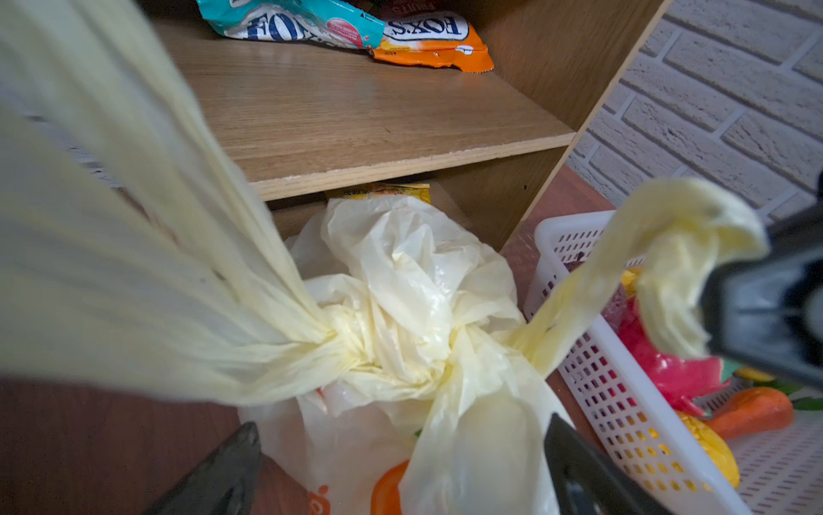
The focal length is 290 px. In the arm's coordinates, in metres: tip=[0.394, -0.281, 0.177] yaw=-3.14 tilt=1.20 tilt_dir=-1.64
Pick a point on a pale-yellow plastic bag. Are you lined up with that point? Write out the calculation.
Pale-yellow plastic bag: pixel (395, 329)
Spot straight below the gripper: (401, 436)
Error right in the image ≈ -0.003 m
Error up in the image ≈ 0.033 m
Image right, in the arm's axes = (cos(yaw), sin(yaw)) = (cos(-3.14), sin(-3.14)) = (-1.000, -0.002)
Image up, in the arm's axes = (-sin(yaw), cos(yaw)) = (0.002, -1.000)
Move = error right × image right + error up × image up = -0.003 × (-1.000, -0.002) + 0.033 × (0.002, -1.000) = (0.003, -0.033) m
New position = tip + move = (0.394, -0.281) + (0.003, -0.033) = (0.397, -0.314) m
Length of the move = √(0.003² + (-0.033)²) = 0.033 m
Lined up (within 0.02 m)? 0.033 ≥ 0.02, so no
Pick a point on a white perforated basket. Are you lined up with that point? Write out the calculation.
White perforated basket: pixel (650, 444)
Spot straight below the gripper: (401, 436)
Error right in the image ≈ 0.205 m
Error up in the image ≈ 0.025 m (measured in the arm's xy plane; from this camera angle, the point appears below the landing spot)
Image right, in the arm's axes = (cos(yaw), sin(yaw)) = (cos(-3.14), sin(-3.14)) = (-1.000, -0.002)
Image up, in the arm's axes = (-sin(yaw), cos(yaw)) = (0.002, -1.000)
Move = error right × image right + error up × image up = 0.205 × (-1.000, -0.002) + 0.025 × (0.002, -1.000) = (-0.205, -0.025) m
New position = tip + move = (0.394, -0.281) + (-0.205, -0.025) = (0.189, -0.306) m
Length of the move = √((-0.205)² + (-0.025)²) = 0.207 m
Lined up (within 0.02 m)? 0.207 ≥ 0.02, so no
